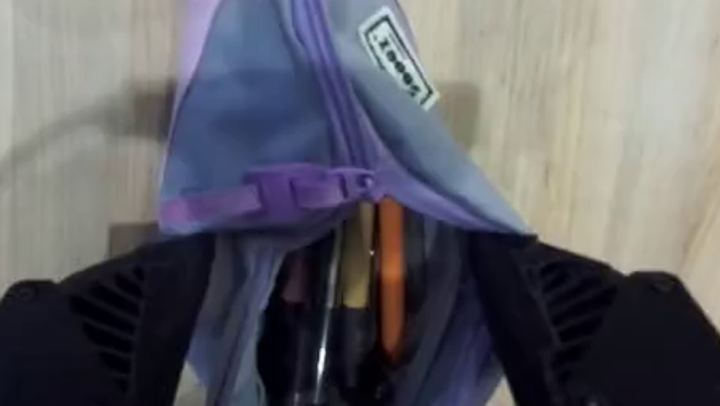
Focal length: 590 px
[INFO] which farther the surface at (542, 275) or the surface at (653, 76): surface at (653, 76)
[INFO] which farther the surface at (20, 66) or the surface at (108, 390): surface at (20, 66)
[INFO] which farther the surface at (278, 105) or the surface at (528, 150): surface at (528, 150)
